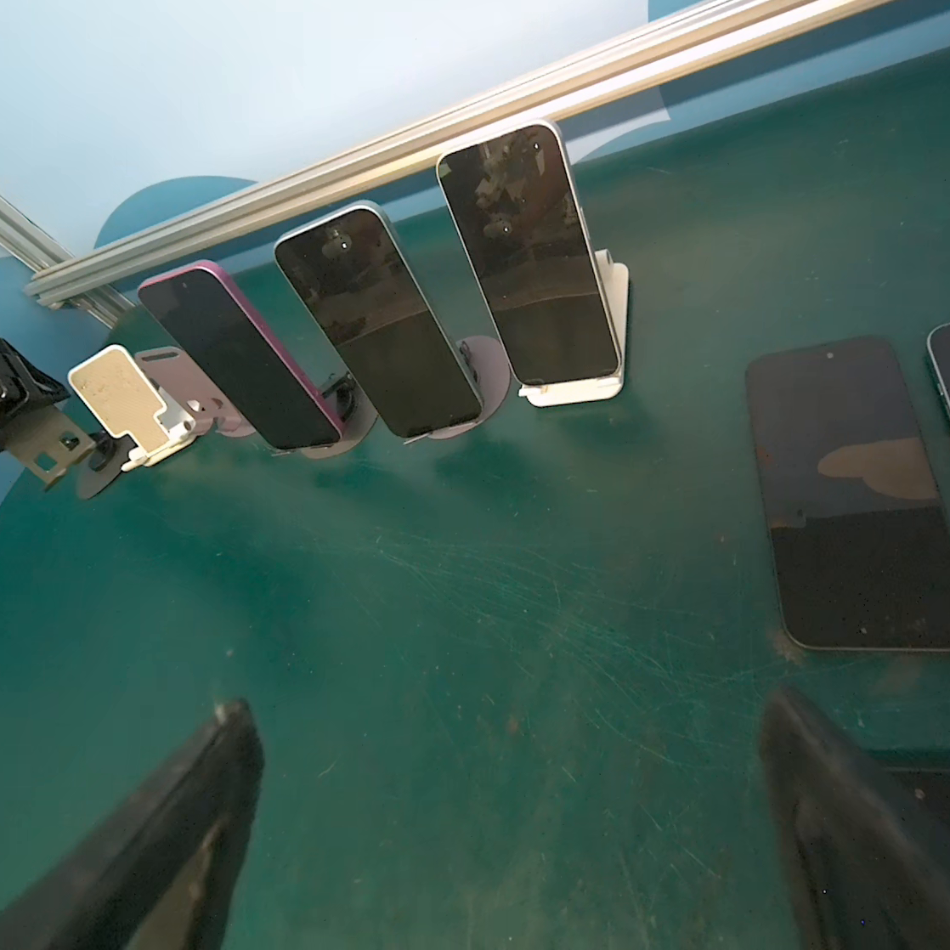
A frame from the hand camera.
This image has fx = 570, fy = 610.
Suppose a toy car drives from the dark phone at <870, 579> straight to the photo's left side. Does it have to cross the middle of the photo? yes
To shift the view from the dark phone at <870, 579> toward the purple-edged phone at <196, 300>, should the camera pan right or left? left
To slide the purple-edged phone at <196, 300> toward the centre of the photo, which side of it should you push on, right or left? left
